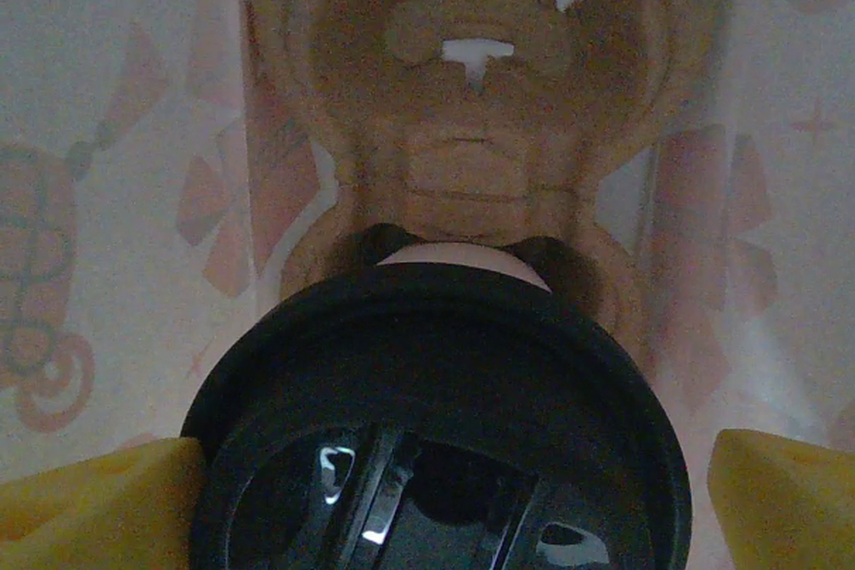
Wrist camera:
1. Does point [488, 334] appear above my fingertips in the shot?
yes
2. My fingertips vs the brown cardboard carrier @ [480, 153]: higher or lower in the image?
lower
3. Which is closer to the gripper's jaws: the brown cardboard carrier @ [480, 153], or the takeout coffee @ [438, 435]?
the takeout coffee
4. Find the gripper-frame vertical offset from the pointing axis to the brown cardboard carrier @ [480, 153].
up: 34 mm
